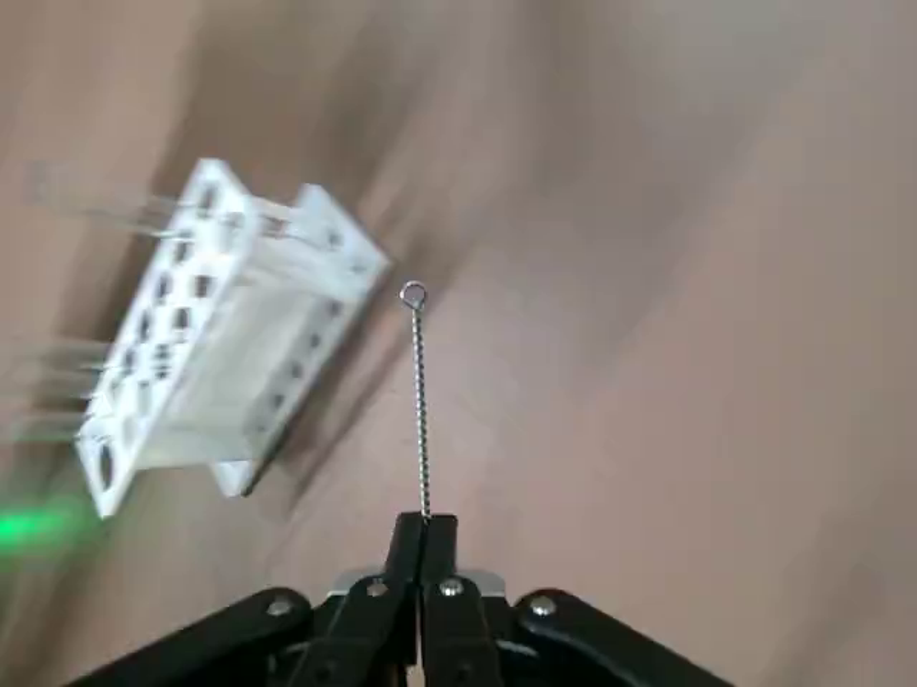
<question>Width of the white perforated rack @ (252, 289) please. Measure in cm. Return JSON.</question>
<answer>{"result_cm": 11.8}</answer>
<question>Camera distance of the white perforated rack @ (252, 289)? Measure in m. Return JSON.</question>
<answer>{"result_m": 0.316}</answer>
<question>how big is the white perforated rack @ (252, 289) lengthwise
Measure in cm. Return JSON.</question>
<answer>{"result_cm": 21.5}</answer>
